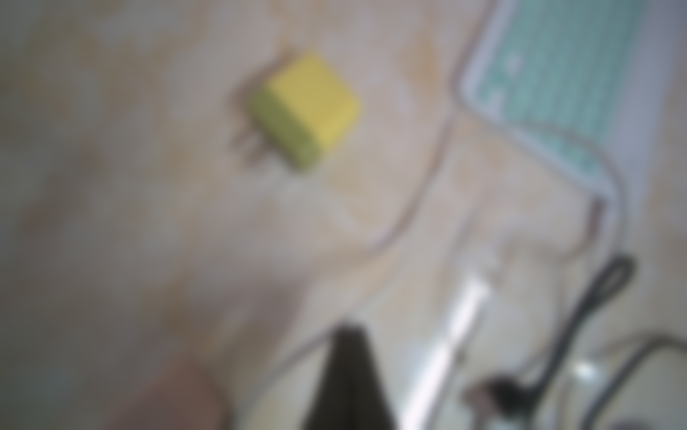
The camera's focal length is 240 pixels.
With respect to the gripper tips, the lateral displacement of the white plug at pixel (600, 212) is 17.8cm right.
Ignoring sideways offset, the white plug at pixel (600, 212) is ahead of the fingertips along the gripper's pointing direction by 8.5cm.
